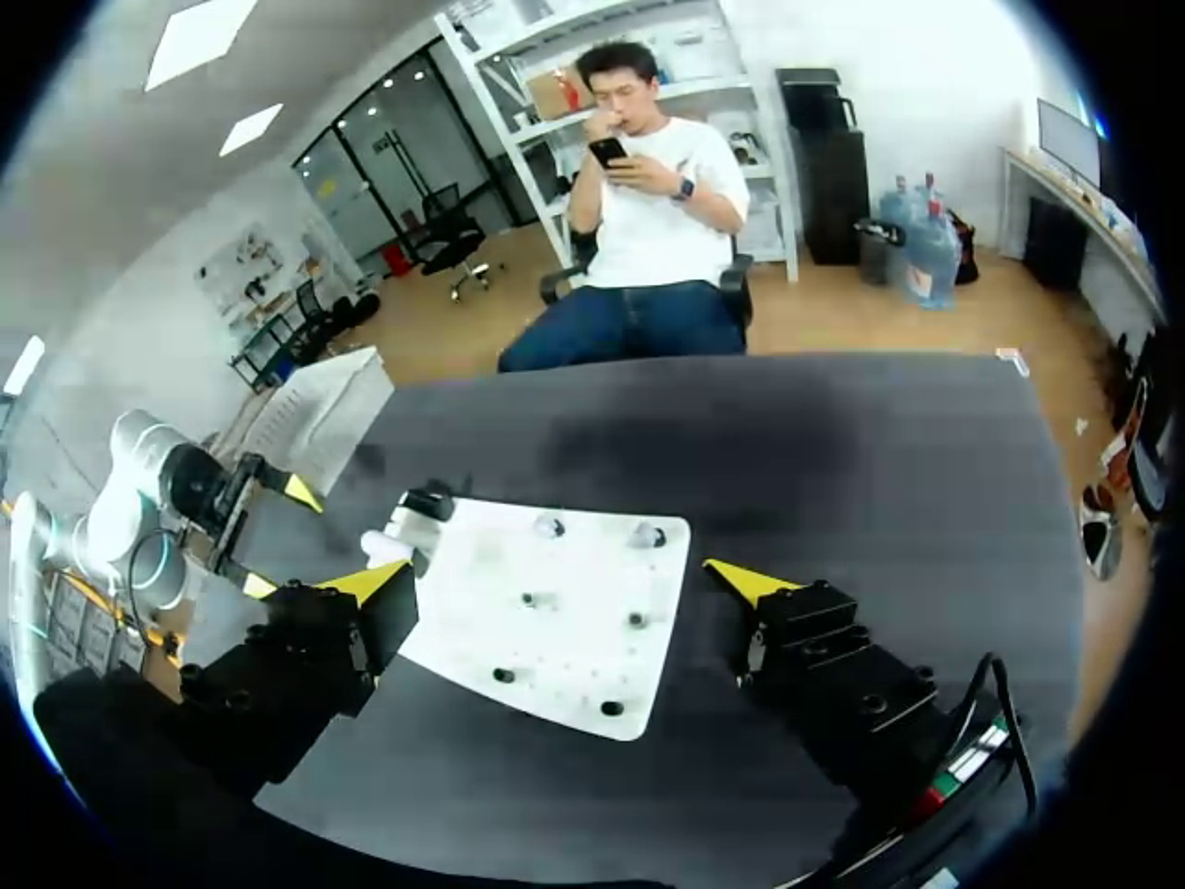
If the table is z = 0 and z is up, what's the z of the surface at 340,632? It's 21.2 centimeters up.
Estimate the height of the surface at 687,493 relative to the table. It's 0.0 centimeters up.
